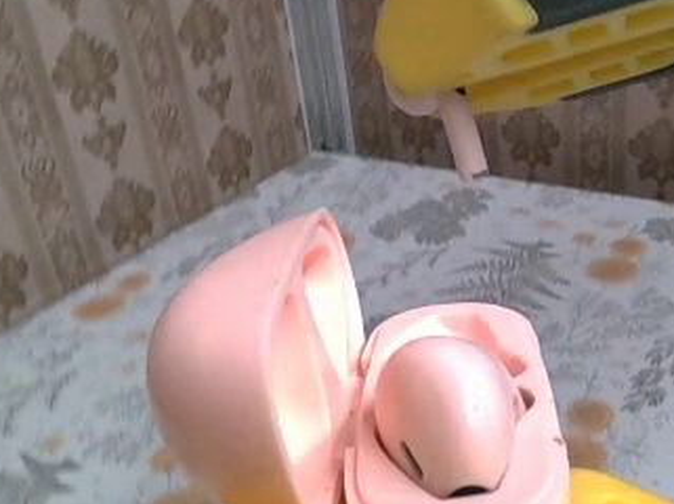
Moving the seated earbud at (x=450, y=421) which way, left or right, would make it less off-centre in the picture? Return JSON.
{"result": "left"}
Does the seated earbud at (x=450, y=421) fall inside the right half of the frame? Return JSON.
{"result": "yes"}
